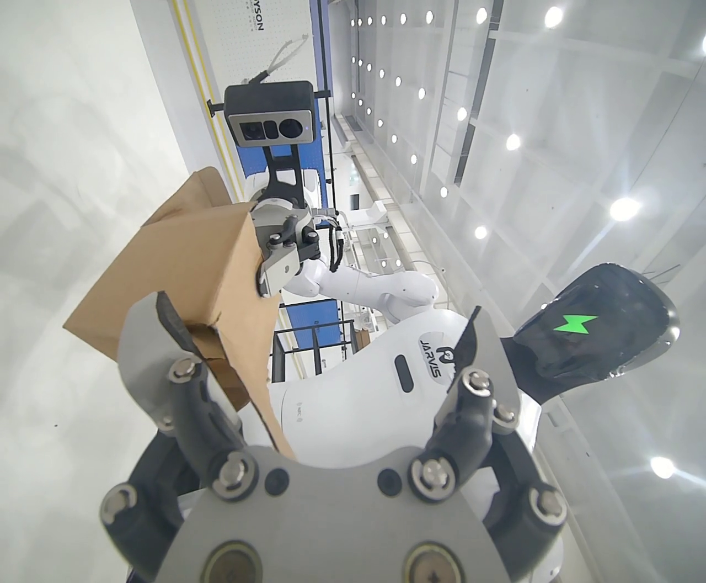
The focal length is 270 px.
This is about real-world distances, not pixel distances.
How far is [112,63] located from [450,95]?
19.103ft

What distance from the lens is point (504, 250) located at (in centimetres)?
427.2

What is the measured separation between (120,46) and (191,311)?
0.552 m

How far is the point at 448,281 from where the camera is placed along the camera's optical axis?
212.63 inches

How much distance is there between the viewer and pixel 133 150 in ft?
1.324

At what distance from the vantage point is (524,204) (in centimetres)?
387.2

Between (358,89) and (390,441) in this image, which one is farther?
(358,89)

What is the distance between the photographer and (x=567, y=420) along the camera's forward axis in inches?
143.76

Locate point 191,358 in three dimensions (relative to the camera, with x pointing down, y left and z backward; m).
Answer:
(0.020, 0.047, -0.083)

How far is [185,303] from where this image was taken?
0.116 m

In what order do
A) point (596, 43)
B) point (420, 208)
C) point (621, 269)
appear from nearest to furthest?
point (621, 269) < point (596, 43) < point (420, 208)

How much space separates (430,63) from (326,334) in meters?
5.340

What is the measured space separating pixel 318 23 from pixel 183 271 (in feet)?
10.055

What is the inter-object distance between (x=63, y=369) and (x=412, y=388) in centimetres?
45.0

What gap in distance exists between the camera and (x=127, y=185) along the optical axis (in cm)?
38.7

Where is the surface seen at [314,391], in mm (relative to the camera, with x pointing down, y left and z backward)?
(196, 47, -541)

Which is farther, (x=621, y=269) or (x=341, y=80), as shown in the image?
(x=341, y=80)

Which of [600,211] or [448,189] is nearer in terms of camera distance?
[600,211]

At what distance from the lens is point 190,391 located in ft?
0.237

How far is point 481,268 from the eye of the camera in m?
4.784

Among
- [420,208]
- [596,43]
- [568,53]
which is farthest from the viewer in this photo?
[420,208]

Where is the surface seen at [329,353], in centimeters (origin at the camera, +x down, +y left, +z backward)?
(87.8, 13.1, -409.2)

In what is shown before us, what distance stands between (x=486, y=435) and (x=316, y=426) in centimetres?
48.5
